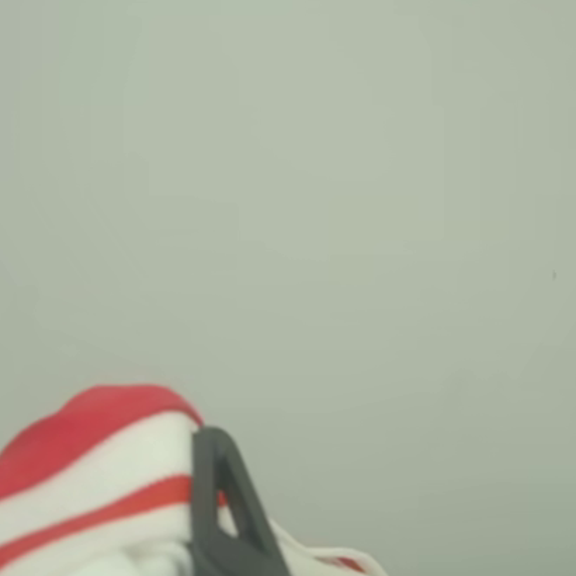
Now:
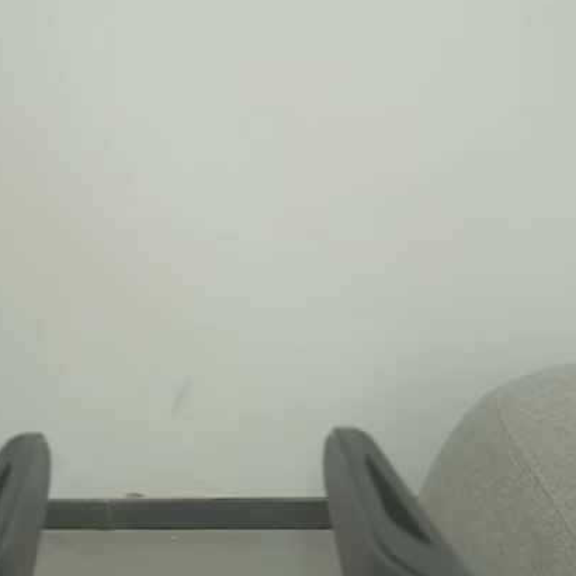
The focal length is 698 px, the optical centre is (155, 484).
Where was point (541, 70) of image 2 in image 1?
[258, 388]
